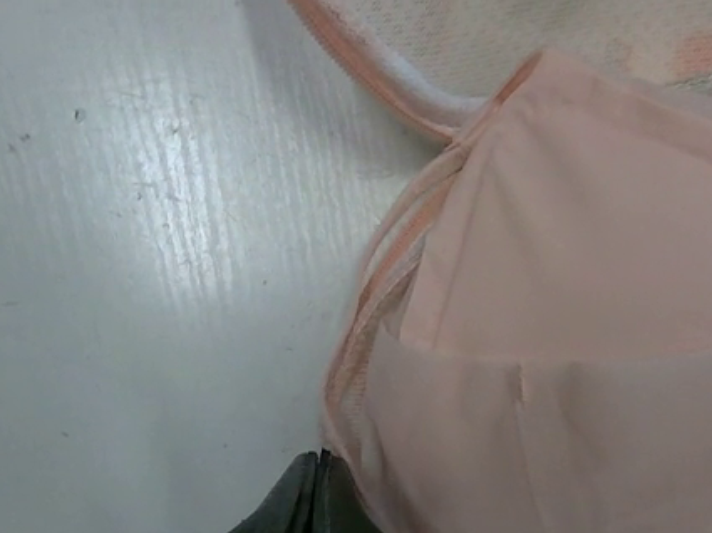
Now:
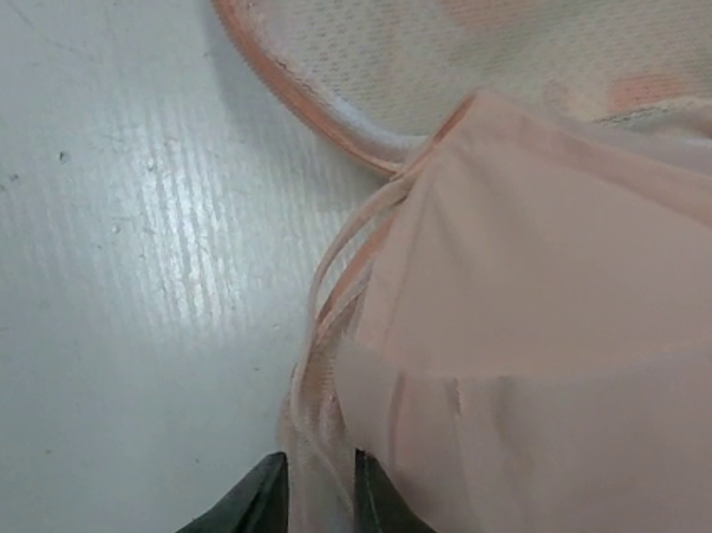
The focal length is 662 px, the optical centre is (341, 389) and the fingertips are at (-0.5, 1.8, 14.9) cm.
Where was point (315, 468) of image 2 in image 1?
[358, 458]
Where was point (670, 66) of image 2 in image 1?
out of view
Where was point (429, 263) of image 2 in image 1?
[490, 239]
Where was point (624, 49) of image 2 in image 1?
[697, 4]
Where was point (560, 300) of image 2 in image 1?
[635, 283]
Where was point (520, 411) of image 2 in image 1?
[591, 398]
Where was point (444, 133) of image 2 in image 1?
[506, 95]
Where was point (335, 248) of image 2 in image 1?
[388, 224]
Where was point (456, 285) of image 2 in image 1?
[520, 264]
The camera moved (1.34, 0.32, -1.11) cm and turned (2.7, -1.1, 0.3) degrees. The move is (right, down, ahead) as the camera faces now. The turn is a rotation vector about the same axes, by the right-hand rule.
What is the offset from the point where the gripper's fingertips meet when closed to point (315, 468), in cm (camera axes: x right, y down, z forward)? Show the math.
Same point in image 1: (358, 458)
Lens distortion: small
Without the rotation = (358, 458) rotated by (-2.7, 1.1, -0.3) degrees = (371, 490)
Disparity in x = 371 - 315 = 56 px
Pixels from centre = 371 - 341 = 30 px
Depth = (focal length · move right - pixels from centre · move ahead) / disparity = (662 · 1.34 - 30 · (-1.11)) / 56 = (887.08 - (-33.3)) / 56 = 920.38 / 56 = 16.4 cm
Right of the camera = (x - centre x) · depth / focal length = (315 - 341) · 16.4 / 662 = -0.6 cm
Down from the camera = (y - centre y) · depth / focal length = (468 - 389) · 16.4 / 662 = 2.0 cm
From the fingertips = (right, down, depth) - fingertips = (-0.6, 2.0, 16.4) - (-0.5, 1.8, 14.9) = (-0.1, 0.2, 1.5) cm
Would closing now pinch that exact spot? maybe
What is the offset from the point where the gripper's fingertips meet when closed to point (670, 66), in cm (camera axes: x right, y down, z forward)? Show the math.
Same point in image 1: out of view, so can't triangulate
Depth by eye ≈ 16.1 cm
Right of the camera ≈ 8.1 cm
Down from the camera ≈ -8.0 cm
From the fingertips = (right, down, depth) - fingertips = (8.1, -8.0, 16.1) - (-0.5, 1.8, 14.9) = (8.6, -9.8, 1.2) cm
Would closing now pinch that exact spot? no
